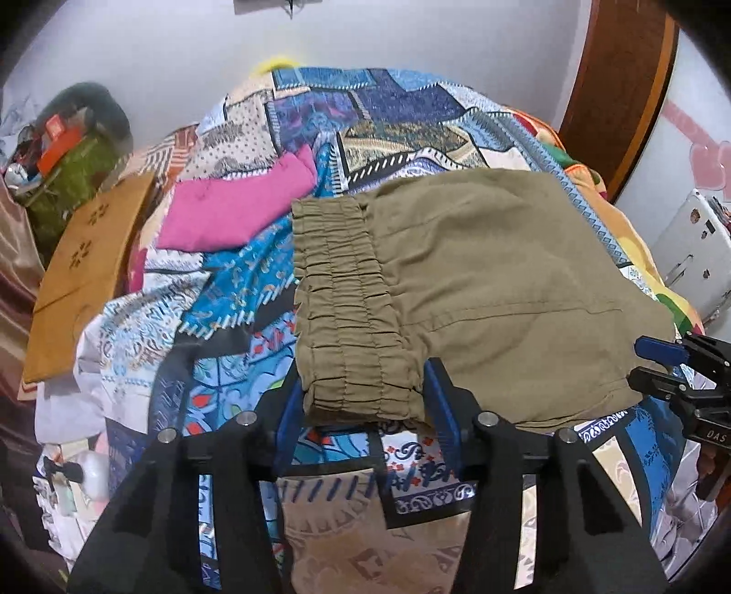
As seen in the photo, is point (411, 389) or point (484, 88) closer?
point (411, 389)

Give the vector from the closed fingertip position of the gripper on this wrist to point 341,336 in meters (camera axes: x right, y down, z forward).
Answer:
(-0.012, -0.015, 0.001)

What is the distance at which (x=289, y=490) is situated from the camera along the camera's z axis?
0.12 meters

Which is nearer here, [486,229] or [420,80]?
[486,229]

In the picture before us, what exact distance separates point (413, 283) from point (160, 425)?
23.4 centimetres

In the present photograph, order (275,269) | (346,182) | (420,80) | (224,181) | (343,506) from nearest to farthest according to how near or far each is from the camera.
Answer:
(343,506) < (275,269) < (346,182) < (224,181) < (420,80)

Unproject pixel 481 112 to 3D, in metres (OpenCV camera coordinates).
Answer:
(0.226, -0.362, 0.439)

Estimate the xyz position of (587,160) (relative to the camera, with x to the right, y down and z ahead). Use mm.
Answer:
(1681, -1025, 1466)

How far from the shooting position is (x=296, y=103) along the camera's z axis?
1.614 feet

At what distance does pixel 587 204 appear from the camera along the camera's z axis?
34.2cm

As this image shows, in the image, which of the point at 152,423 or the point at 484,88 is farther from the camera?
the point at 484,88

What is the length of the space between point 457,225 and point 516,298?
0.06m

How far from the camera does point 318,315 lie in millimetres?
139

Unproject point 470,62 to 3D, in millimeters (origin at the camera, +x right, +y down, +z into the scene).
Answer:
(619, -1401, 1177)

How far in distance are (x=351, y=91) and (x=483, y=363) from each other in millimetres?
667

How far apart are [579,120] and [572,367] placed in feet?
7.87

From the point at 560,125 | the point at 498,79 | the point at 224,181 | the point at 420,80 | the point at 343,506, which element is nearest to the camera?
the point at 343,506

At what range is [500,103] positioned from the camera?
4.808 ft

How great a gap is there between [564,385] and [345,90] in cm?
69.6

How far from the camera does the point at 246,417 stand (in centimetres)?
7.4

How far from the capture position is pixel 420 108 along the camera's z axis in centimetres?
50.5

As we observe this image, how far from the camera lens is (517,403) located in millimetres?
116

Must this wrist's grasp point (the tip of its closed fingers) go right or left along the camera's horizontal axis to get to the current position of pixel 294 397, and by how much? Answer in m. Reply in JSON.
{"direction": "left", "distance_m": 0.025}

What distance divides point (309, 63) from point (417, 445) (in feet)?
5.08

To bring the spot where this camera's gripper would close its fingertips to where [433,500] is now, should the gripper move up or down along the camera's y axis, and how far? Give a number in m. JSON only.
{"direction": "down", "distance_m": 0.062}

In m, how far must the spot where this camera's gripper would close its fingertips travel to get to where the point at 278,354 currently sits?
0.08

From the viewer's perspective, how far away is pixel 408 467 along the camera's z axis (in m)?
0.12
